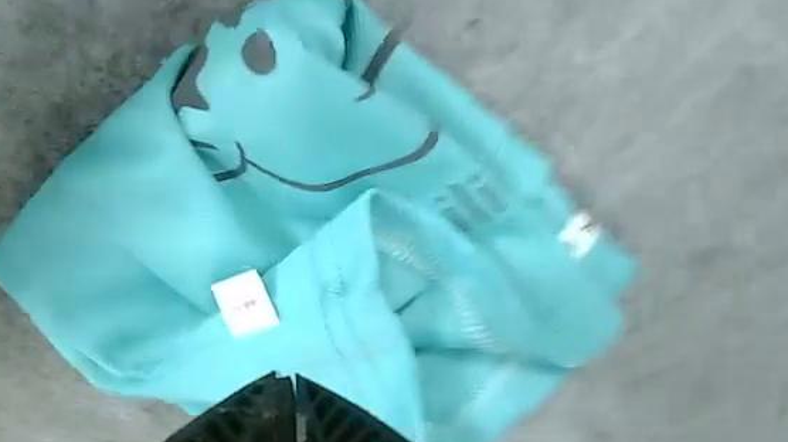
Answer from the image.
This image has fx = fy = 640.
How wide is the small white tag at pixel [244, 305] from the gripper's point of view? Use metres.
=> 0.017 metres
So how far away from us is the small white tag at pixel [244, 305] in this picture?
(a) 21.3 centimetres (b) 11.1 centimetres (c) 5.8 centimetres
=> a
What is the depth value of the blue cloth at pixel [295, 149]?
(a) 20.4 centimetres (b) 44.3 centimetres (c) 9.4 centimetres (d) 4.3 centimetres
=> a
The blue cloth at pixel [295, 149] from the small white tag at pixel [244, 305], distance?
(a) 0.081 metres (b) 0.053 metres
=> b
